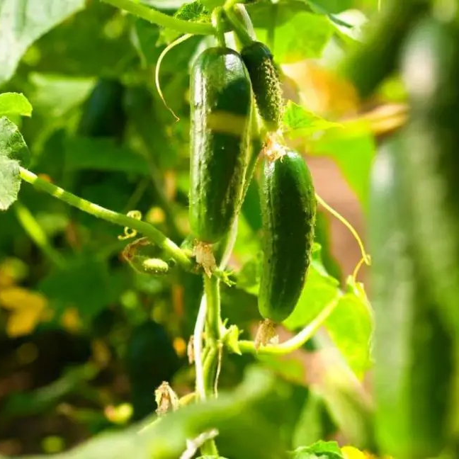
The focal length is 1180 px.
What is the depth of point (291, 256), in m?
0.49
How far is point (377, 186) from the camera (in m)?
0.39
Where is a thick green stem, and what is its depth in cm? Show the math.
Position in the image: (109, 217)
Edge pixels: (19, 172), (192, 263)
Apparent size = √((192 − 19)² + (263 − 172)²) = 195 px
Physical size ≈ 8.8 cm
Distance from the camera = focal length × physical size / apparent size = 1180 × 8.8 / 195 = 53.3 cm
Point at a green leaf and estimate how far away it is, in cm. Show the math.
Position in the image: (49, 392)
Edge pixels: (2, 414), (98, 368)
Apparent size = √((98 − 2)² + (414 − 368)²) = 106 px
Physical size ≈ 8.4 cm
Distance from the camera = focal length × physical size / apparent size = 1180 × 8.4 / 106 = 93.5 cm
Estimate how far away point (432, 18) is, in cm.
38.3
